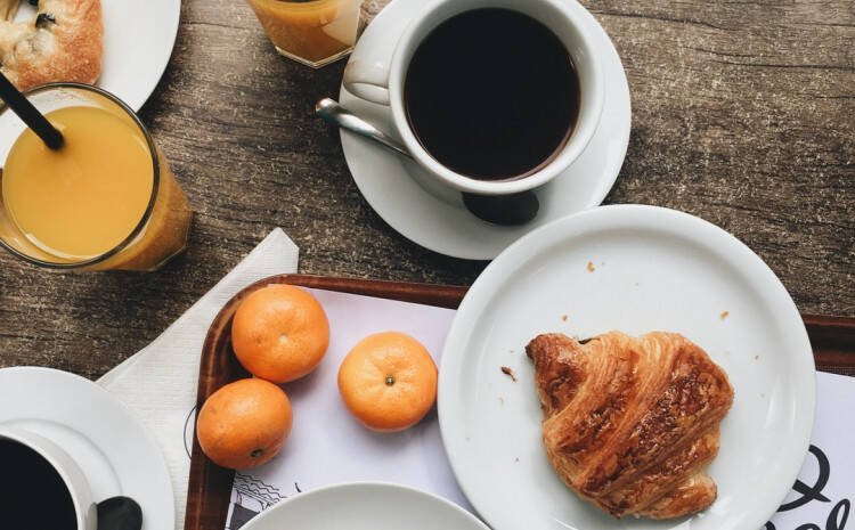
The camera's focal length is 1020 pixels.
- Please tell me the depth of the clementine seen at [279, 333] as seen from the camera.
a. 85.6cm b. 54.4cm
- b
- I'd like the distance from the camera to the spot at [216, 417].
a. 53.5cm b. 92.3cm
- a
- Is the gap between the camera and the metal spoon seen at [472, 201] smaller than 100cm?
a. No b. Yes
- b
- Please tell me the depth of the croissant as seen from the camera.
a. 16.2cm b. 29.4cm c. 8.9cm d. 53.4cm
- d
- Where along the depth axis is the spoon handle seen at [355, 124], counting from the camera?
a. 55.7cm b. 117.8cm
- a
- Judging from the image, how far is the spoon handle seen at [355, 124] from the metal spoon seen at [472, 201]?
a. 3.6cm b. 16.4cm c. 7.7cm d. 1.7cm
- c
